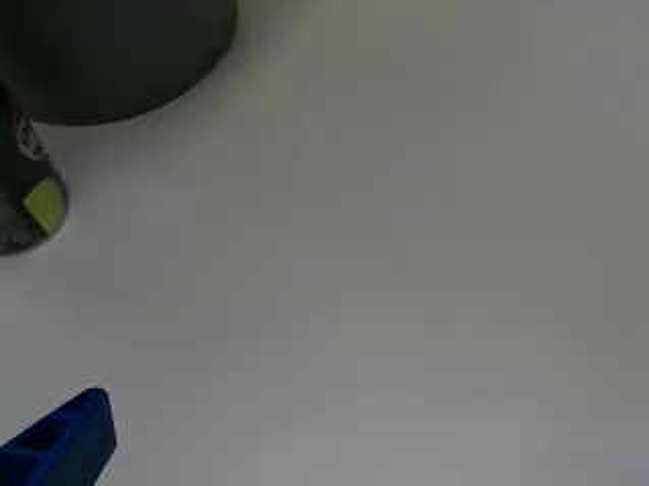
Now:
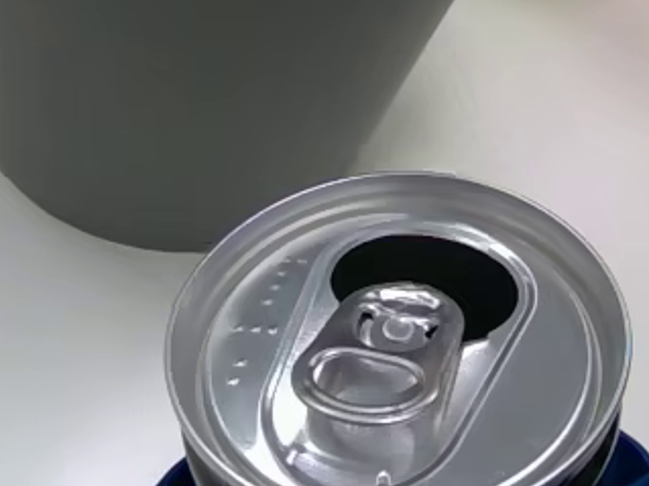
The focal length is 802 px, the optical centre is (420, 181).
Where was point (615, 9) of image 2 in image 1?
out of view
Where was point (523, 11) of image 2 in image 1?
out of view
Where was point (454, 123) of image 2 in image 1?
out of view
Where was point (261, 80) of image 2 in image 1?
out of view
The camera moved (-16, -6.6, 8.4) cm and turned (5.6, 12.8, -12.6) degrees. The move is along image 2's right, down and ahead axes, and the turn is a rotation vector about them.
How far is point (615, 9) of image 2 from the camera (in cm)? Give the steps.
Same point in image 1: out of view, so can't triangulate
Depth ≈ 49.6 cm
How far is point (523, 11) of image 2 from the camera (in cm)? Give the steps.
Same point in image 1: out of view, so can't triangulate
Depth ≈ 46.5 cm
